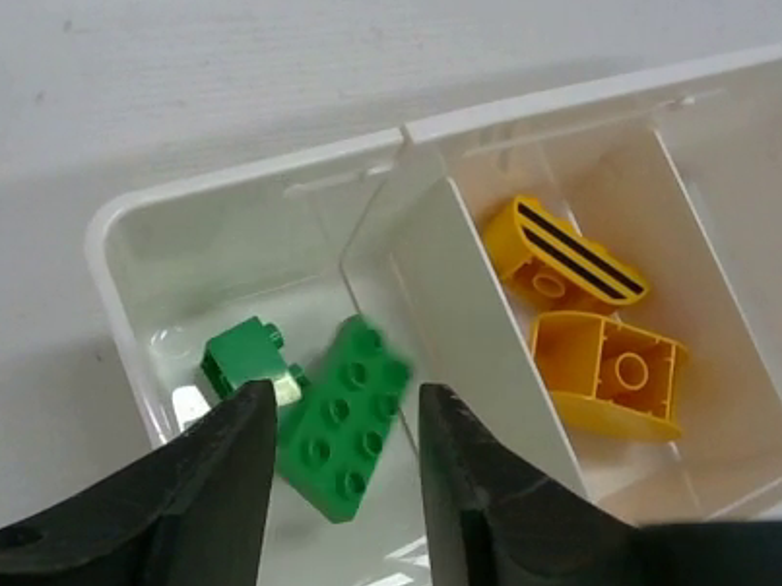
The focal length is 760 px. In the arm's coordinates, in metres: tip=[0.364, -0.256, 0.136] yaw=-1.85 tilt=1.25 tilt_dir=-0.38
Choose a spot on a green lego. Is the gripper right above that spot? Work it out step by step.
Green lego: pixel (332, 433)
Where the gripper would land: (286, 463)
Error right in the picture ≈ 0.014 m
Error up in the picture ≈ 0.010 m
Picture right, in the arm's axes = (cos(yaw), sin(yaw)) = (cos(-1.85), sin(-1.85)) = (-0.276, -0.961)
Picture up, in the arm's axes = (-sin(yaw), cos(yaw)) = (0.961, -0.276)
Move = error right × picture right + error up × picture up = 0.014 × (-0.276, -0.961) + 0.010 × (0.961, -0.276) = (0.006, -0.016) m
Target = tip + move = (0.364, -0.256) + (0.006, -0.016) = (0.370, -0.272) m
Distance to move = √(0.006² + (-0.016)²) = 0.017 m
Lined up (within 0.02 m)? 0.017 < 0.02, so yes
